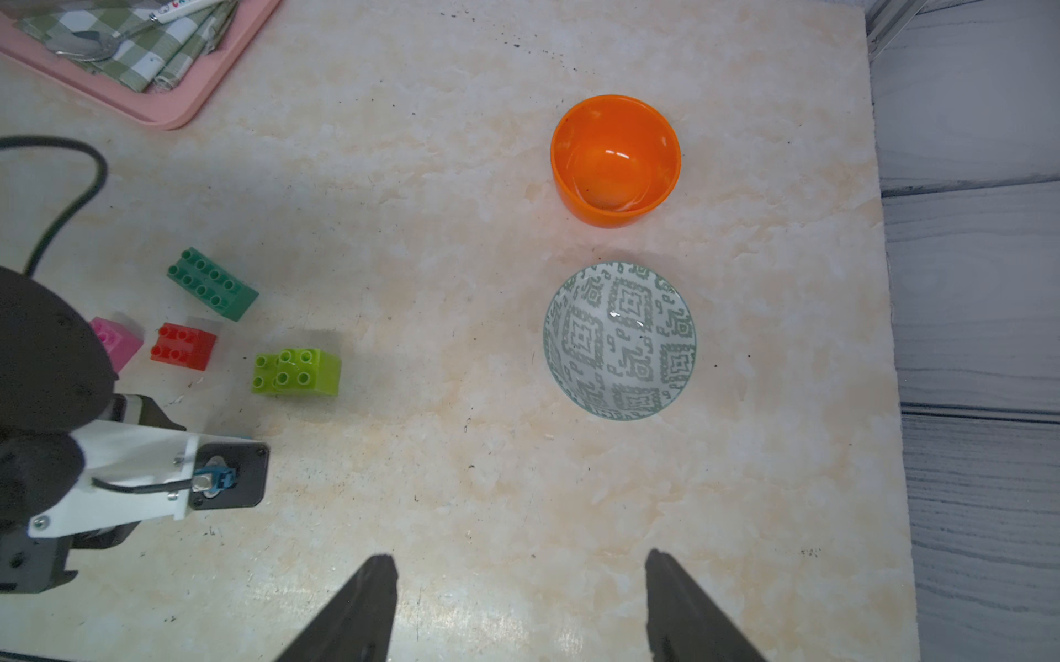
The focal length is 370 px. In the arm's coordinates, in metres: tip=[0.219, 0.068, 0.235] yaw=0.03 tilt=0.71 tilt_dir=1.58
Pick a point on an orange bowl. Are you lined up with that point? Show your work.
Orange bowl: at (616, 150)
Spot straight below the gripper: (520, 485)
Offset right in the image ≈ 0.084 m
Offset up in the image ≈ 0.277 m
Image right, in the arm's axes = (cos(yaw), sin(yaw)) = (cos(0.03), sin(0.03)) = (1.000, 0.030)
Image up, in the arm's axes = (-sin(yaw), cos(yaw)) = (-0.030, 1.000)
Move = offset right × image right + offset up × image up = 0.084 × (1.000, 0.030) + 0.277 × (-0.030, 1.000) = (0.076, 0.280) m
New position = tip + move = (0.219, 0.068) + (0.076, 0.280) = (0.295, 0.348) m
Length of the move = √(0.076² + 0.280²) = 0.290 m
Lined up (within 0.02 m)? 0.290 ≥ 0.02, so no
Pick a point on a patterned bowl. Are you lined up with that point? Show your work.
Patterned bowl: at (620, 329)
Spot straight below the gripper: (520, 485)
Offset right in the image ≈ 0.084 m
Offset up in the image ≈ 0.121 m
Image right, in the arm's axes = (cos(yaw), sin(yaw)) = (cos(0.03), sin(0.03)) = (1.000, 0.030)
Image up, in the arm's axes = (-sin(yaw), cos(yaw)) = (-0.030, 1.000)
Move = offset right × image right + offset up × image up = 0.084 × (1.000, 0.030) + 0.121 × (-0.030, 1.000) = (0.080, 0.124) m
New position = tip + move = (0.219, 0.068) + (0.080, 0.124) = (0.299, 0.192) m
Length of the move = √(0.080² + 0.124²) = 0.148 m
Lined up (within 0.02 m)? 0.148 ≥ 0.02, so no
